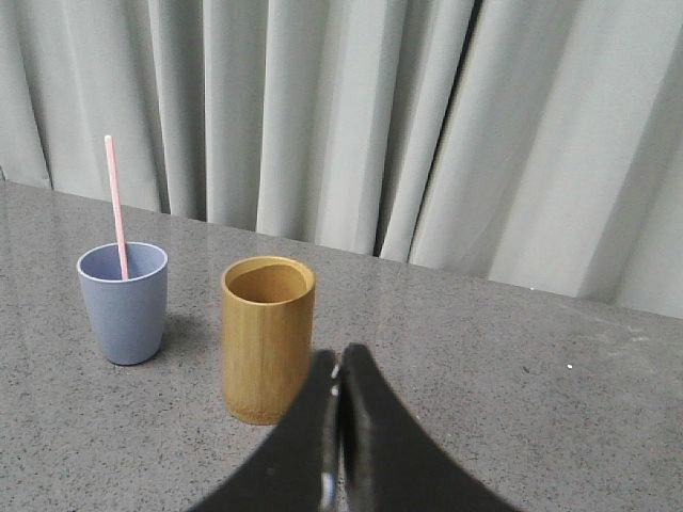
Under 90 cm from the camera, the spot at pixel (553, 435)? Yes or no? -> yes
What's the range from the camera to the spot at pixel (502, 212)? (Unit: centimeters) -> 74.2
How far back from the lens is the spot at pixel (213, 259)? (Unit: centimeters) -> 72.5
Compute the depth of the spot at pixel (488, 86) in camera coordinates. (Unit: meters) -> 0.644
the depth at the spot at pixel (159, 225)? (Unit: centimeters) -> 80.2
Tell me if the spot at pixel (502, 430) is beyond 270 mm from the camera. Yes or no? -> yes
